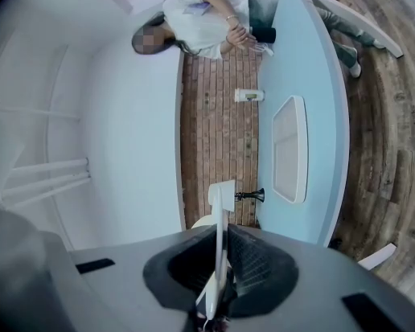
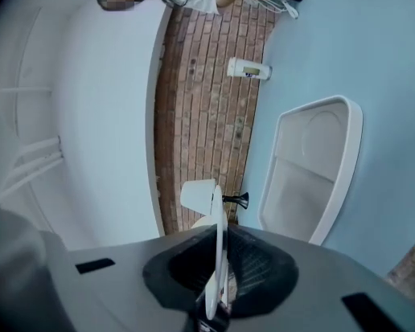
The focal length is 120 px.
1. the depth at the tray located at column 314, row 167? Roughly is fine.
~0.14 m
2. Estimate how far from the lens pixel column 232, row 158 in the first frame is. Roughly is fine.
~1.01 m
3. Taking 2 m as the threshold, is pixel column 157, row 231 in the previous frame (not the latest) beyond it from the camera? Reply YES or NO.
NO
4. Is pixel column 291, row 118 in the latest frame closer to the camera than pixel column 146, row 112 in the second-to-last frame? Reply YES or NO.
YES
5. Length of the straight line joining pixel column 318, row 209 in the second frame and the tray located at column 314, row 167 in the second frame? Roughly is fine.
~0.06 m
